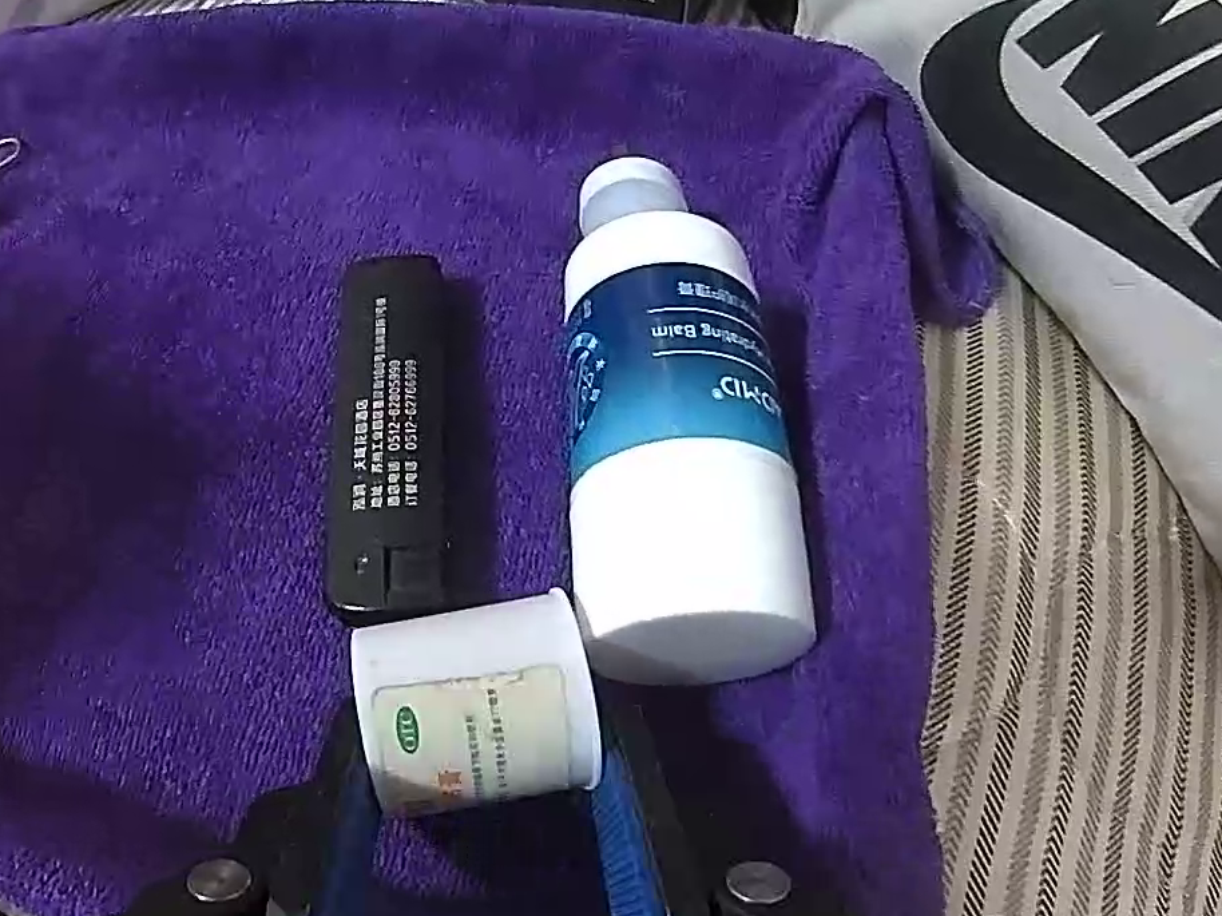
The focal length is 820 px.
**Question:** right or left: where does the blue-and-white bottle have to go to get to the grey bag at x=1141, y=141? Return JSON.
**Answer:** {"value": "right"}

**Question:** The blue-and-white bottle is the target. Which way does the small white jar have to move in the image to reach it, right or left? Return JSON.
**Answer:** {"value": "right"}

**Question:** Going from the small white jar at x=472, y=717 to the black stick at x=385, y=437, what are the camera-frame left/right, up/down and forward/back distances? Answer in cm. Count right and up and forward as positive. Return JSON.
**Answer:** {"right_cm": -1.6, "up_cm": 4.0, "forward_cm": 4.2}

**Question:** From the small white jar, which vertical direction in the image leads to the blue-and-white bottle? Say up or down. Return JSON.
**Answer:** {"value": "up"}

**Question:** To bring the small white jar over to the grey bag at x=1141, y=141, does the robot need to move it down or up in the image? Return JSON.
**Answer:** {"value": "up"}

